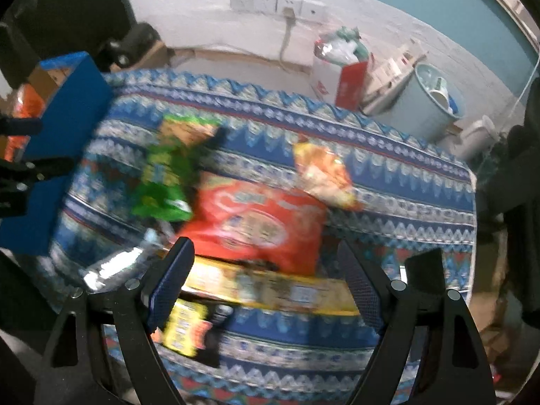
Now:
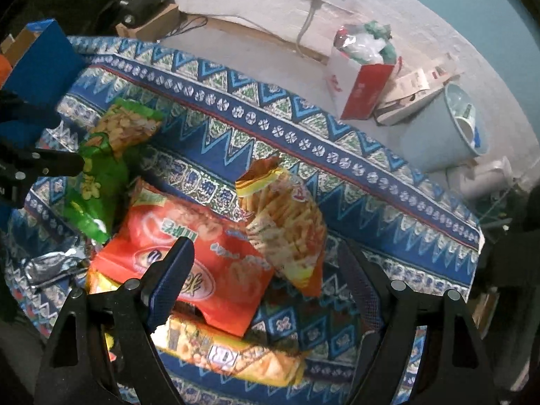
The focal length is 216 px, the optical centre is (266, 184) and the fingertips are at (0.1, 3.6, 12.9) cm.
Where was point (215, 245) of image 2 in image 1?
[280, 201]
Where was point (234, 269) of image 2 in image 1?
[297, 217]
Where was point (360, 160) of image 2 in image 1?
[360, 130]
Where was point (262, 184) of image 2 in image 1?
[309, 145]
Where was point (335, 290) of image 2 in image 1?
[370, 228]
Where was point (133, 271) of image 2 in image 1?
[214, 240]
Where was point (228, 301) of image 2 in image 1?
[298, 242]
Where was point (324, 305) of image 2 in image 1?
[365, 241]
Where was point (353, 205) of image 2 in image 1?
[364, 162]
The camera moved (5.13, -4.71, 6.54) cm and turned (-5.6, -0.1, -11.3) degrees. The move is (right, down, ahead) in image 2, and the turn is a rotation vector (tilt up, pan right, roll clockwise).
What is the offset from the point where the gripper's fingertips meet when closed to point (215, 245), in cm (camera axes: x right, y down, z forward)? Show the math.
In image 1: (280, 201)
Lens distortion: small
With the camera's turn undone = (280, 201) rotated by (5.6, 0.1, 11.3) degrees = (279, 182)
Parallax in x = 279 - 215 = 64 px
Pixels from centre = 279 - 266 = 13 px
Depth = (focal length × move right - pixels from centre × move ahead) / parallax = (216 × 5.13 - 13 × 6.54) / 64 = (1108.08 - 85.02) / 64 = 1023.06 / 64 = 16.0 cm
Right of the camera ≈ -4.0 cm
Down from the camera ≈ 4.7 cm
From the fingertips = (right, down, depth) - fingertips = (-4.0, 4.7, 16.0) - (0.1, 3.6, 12.9) = (-4.1, 1.1, 3.1) cm
Is that point where the fingertips would close? no
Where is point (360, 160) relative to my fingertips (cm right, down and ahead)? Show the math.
In image 1: (360, 130)
Lens distortion: too large to triangulate
Depth ≈ 18.8 cm
Right of the camera ≈ 8.7 cm
Down from the camera ≈ -2.3 cm
From the fingertips = (right, down, depth) - fingertips = (8.7, -2.3, 18.8) - (0.1, 3.6, 12.9) = (8.6, -5.9, 5.9) cm
Is that point where the fingertips would close? no
